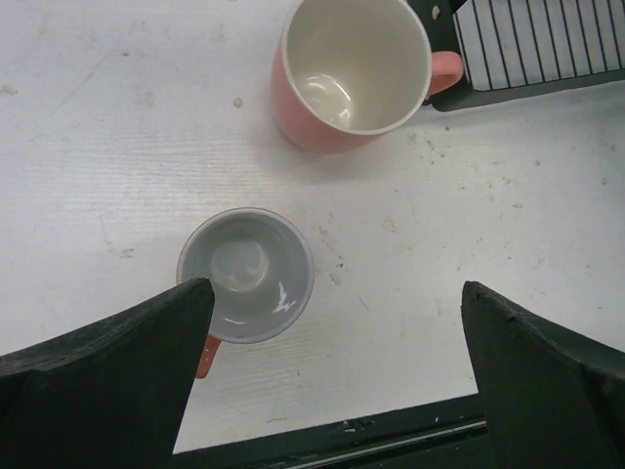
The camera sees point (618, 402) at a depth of 5.7 cm.
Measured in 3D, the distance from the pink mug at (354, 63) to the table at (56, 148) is 19.8 cm.
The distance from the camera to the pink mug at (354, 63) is 28.1 cm.
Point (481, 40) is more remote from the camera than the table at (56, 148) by 6.5 cm.
